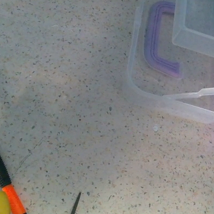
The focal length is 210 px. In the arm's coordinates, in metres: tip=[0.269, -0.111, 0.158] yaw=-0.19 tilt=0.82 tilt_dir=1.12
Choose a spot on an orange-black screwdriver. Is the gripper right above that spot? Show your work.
Orange-black screwdriver: at (2, 175)
Spot straight below the gripper: (78, 197)
Error right in the picture ≈ -0.076 m
Error up in the picture ≈ 0.021 m
Picture right, in the arm's axes = (cos(yaw), sin(yaw)) = (cos(-0.19), sin(-0.19)) = (0.982, -0.189)
Picture up, in the arm's axes = (-sin(yaw), cos(yaw)) = (0.189, 0.982)
Move = error right · picture right + error up · picture up = -0.076 · (0.982, -0.189) + 0.021 · (0.189, 0.982) = (-0.071, 0.035) m
New position = tip + move = (0.269, -0.111) + (-0.071, 0.035) = (0.198, -0.076) m
Distance to move = √((-0.071)² + 0.035²) = 0.079 m
Lined up (within 0.02 m)? 0.079 ≥ 0.02, so no
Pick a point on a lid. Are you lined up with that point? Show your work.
Lid: at (197, 67)
Spot straight below the gripper: (78, 197)
Error right in the picture ≈ 0.170 m
Error up in the picture ≈ 0.189 m
Picture right, in the arm's axes = (cos(yaw), sin(yaw)) = (cos(-0.19), sin(-0.19)) = (0.982, -0.189)
Picture up, in the arm's axes = (-sin(yaw), cos(yaw)) = (0.189, 0.982)
Move = error right · picture right + error up · picture up = 0.170 · (0.982, -0.189) + 0.189 · (0.189, 0.982) = (0.203, 0.153) m
New position = tip + move = (0.269, -0.111) + (0.203, 0.153) = (0.472, 0.042) m
Distance to move = √(0.203² + 0.153²) = 0.254 m
Lined up (within 0.02 m)? 0.254 ≥ 0.02, so no
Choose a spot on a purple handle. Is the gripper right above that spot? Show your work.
Purple handle: at (162, 39)
Spot straight below the gripper: (78, 197)
Error right in the picture ≈ 0.115 m
Error up in the picture ≈ 0.227 m
Picture right, in the arm's axes = (cos(yaw), sin(yaw)) = (cos(-0.19), sin(-0.19)) = (0.982, -0.189)
Picture up, in the arm's axes = (-sin(yaw), cos(yaw)) = (0.189, 0.982)
Move = error right · picture right + error up · picture up = 0.115 · (0.982, -0.189) + 0.227 · (0.189, 0.982) = (0.156, 0.201) m
New position = tip + move = (0.269, -0.111) + (0.156, 0.201) = (0.425, 0.090) m
Distance to move = √(0.156² + 0.201²) = 0.254 m
Lined up (within 0.02 m)? 0.254 ≥ 0.02, so no
